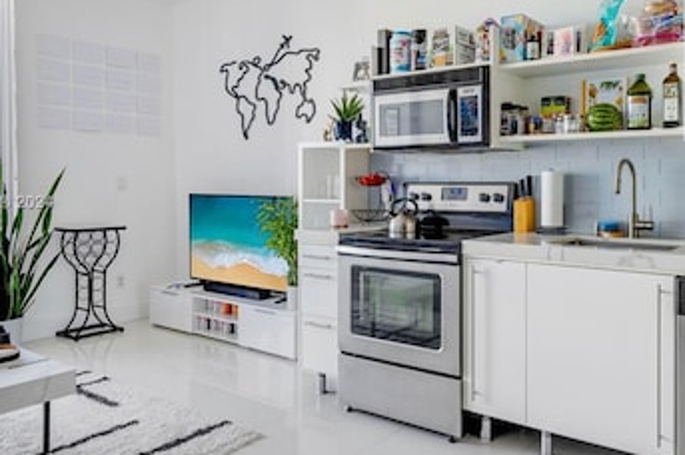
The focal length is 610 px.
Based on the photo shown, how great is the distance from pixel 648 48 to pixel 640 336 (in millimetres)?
1258

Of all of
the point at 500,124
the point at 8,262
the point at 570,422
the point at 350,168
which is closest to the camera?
the point at 570,422

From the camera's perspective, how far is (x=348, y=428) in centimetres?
312

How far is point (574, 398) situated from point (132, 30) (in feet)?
15.8

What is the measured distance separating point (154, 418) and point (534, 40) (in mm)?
2731

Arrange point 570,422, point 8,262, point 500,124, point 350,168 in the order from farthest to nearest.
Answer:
point 8,262 > point 350,168 > point 500,124 > point 570,422

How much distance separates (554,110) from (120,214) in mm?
3952

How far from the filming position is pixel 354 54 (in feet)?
14.3

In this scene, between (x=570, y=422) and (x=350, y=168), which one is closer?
(x=570, y=422)

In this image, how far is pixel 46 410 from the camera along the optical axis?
2957mm

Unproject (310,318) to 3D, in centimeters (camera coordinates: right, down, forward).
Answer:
(-16, 53, 368)

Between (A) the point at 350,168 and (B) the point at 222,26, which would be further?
(B) the point at 222,26

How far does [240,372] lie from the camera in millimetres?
4110

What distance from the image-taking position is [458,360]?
2.85 metres

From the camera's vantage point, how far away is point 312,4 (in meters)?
4.63

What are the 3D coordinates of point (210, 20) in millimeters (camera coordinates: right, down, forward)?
(-1105, -1801, 5490)

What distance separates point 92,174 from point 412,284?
3464 mm

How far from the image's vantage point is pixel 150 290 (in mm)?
5557

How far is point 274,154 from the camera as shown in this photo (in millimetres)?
5007

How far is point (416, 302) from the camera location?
3.02 metres

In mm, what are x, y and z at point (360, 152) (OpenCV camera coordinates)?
(136, -490, 3987)

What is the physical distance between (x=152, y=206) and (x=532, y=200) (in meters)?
3.78

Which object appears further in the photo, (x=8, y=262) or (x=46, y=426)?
(x=8, y=262)
